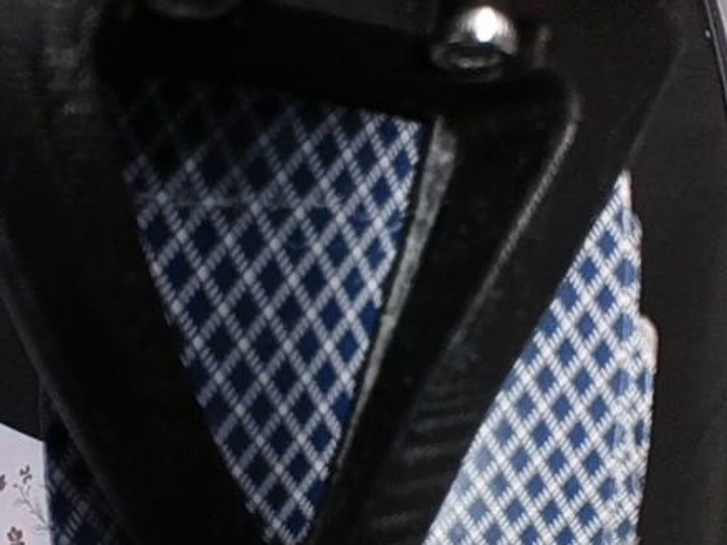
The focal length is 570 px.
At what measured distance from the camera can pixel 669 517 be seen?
8.34 inches

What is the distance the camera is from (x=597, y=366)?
0.063m

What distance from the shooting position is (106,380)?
40mm

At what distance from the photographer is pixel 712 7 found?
0.312 metres

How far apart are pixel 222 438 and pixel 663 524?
0.782 feet

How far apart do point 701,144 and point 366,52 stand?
0.996 feet

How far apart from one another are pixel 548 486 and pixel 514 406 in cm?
1.2

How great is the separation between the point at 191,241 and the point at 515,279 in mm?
31

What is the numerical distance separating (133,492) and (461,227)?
0.038 m

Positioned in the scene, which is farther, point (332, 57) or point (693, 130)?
point (693, 130)

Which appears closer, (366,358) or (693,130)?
(366,358)

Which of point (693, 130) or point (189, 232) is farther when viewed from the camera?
point (693, 130)

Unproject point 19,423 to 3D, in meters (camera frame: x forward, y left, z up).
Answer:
(0.318, 0.229, -0.098)

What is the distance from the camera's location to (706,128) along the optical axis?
0.275 metres

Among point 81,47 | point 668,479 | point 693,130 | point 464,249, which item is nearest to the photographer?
point 81,47

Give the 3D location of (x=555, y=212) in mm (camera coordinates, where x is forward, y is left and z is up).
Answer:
(50, -18, 6)

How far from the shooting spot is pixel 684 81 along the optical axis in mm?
290

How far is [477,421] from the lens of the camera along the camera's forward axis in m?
0.055

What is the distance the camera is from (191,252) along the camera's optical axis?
0.053m

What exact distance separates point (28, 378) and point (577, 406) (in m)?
0.366

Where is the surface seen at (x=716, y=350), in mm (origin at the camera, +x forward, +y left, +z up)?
(232, -168, -37)

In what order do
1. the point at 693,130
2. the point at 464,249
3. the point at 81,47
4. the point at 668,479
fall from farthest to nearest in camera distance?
1. the point at 693,130
2. the point at 668,479
3. the point at 464,249
4. the point at 81,47

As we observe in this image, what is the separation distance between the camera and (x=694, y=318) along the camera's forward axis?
0.793 feet
